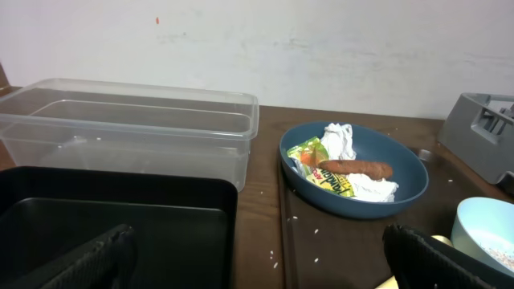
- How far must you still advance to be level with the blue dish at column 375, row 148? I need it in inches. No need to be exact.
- 12in
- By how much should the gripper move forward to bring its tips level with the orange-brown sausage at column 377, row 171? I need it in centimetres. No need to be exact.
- 25cm
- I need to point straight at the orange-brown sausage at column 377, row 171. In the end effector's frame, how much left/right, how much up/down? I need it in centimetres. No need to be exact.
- right by 17cm; down by 13cm
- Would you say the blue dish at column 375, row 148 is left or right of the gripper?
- right
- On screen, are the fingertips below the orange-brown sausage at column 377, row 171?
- yes
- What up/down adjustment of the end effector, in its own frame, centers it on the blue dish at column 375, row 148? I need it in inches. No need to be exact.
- down by 5in
